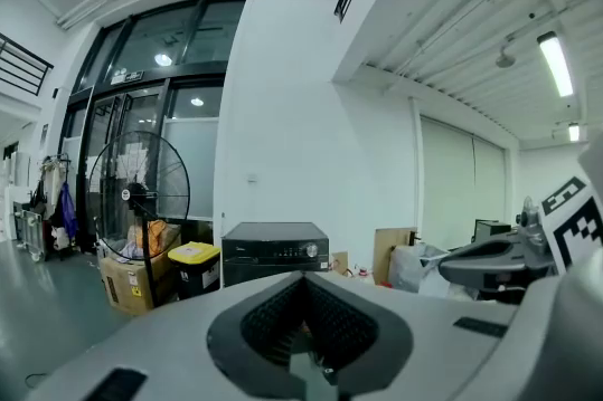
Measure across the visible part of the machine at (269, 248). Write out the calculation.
Real span ≈ 59.2 cm
Edges: (221, 256), (327, 239)
Span in the image = √((327 - 221)² + (256 - 239)²) = 107 px
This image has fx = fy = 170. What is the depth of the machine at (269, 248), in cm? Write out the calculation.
Depth = focal length × real span / span in the image = 170 × 59.2 / 107 = 94.1 cm
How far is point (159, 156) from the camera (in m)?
1.778
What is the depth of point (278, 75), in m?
1.640
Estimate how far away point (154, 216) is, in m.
1.721
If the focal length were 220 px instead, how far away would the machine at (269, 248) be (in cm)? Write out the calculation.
Depth = focal length × real span / span in the image = 220 × 59.2 / 107 = 121.7 cm
